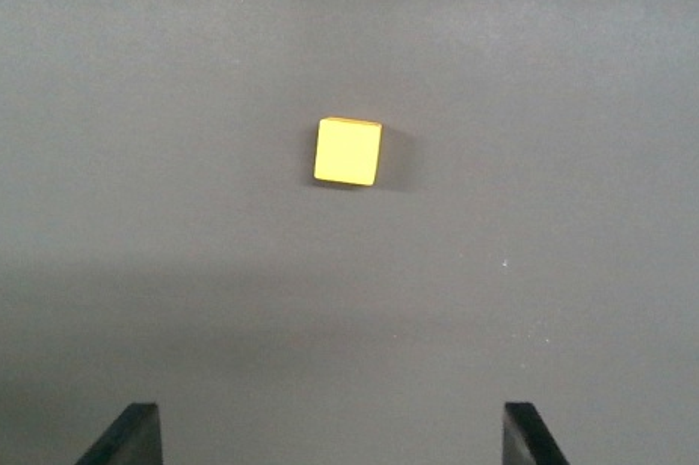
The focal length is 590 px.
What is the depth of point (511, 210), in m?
0.541
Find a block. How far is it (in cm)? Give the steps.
Position in the image: (346, 157)
Endpoints: (343, 181), (351, 120)
Size in the image = √((351 − 343)² + (181 − 120)²) = 62 px
Physical size ≈ 5.2 cm
Depth = focal length × physical size ÷ size in the image = 590 × 5.2 ÷ 62 = 49.5 cm
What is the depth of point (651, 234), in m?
0.538
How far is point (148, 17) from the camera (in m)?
0.526
